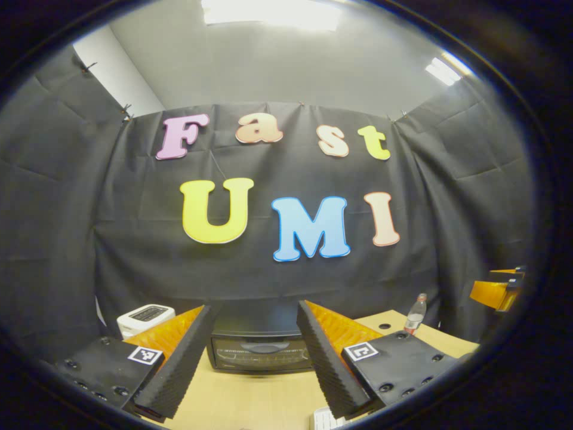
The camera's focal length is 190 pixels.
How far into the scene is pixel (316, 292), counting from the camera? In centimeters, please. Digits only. 82.9
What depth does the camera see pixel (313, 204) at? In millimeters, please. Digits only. 935
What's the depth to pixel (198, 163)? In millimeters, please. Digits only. 909
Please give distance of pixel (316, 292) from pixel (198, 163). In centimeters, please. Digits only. 95.5
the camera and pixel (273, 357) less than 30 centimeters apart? no
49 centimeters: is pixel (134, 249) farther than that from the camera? yes
